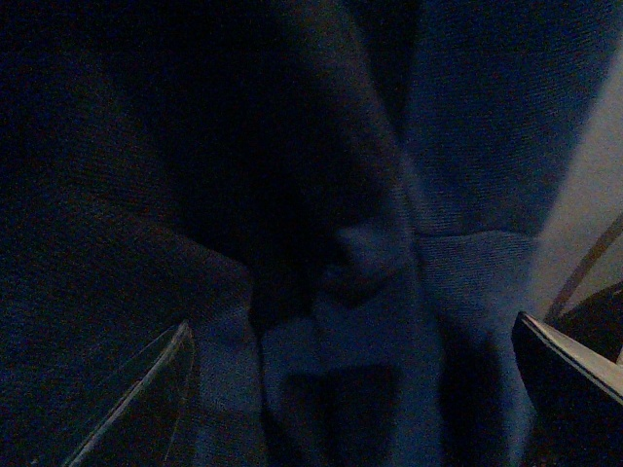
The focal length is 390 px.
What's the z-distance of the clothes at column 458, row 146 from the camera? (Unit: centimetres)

Roughly 9.5 centimetres from the viewpoint.

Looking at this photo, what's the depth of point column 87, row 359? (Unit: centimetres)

Maybe 9.2 centimetres.

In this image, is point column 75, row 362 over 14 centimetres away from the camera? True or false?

False

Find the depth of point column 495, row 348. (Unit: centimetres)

Its depth is about 11.5 centimetres.

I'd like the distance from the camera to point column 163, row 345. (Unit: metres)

0.089 metres, roughly.

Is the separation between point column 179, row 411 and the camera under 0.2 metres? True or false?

True

